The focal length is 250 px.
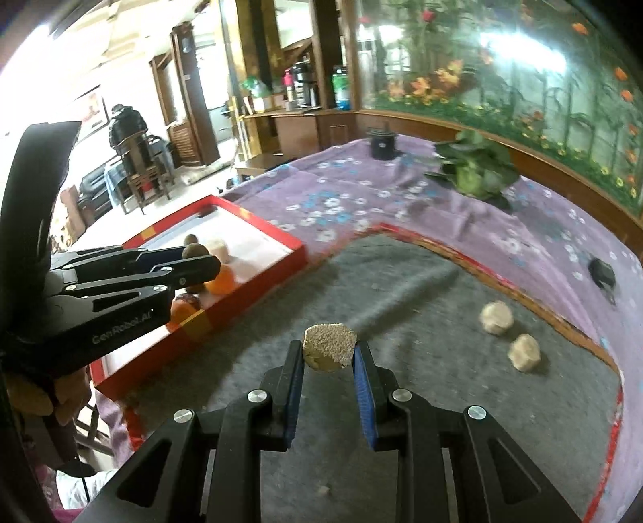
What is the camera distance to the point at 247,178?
5.255 ft

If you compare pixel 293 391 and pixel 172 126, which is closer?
pixel 293 391

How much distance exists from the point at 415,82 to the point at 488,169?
1120mm

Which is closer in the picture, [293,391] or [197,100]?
[293,391]

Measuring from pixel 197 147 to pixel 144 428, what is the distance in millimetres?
3992

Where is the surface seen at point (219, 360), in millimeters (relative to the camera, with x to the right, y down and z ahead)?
(-89, 63, 191)

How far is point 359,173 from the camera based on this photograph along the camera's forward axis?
44.5cm

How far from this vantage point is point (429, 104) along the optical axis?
0.970m

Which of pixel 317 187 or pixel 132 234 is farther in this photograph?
pixel 132 234

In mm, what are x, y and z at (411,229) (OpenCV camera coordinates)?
(110, -71, 293)

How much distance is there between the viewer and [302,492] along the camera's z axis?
0.121 metres

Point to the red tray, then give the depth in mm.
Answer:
(257, 288), 232 mm

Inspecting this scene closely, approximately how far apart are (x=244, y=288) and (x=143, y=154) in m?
3.221

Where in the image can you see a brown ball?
(196, 252)

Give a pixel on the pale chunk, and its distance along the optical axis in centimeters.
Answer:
(330,348), 11.5 centimeters

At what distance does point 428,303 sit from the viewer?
216 mm

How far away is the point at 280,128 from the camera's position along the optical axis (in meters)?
1.516

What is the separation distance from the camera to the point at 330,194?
38.7 centimetres

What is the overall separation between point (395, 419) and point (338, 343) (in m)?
0.056

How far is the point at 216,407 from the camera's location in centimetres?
16.4
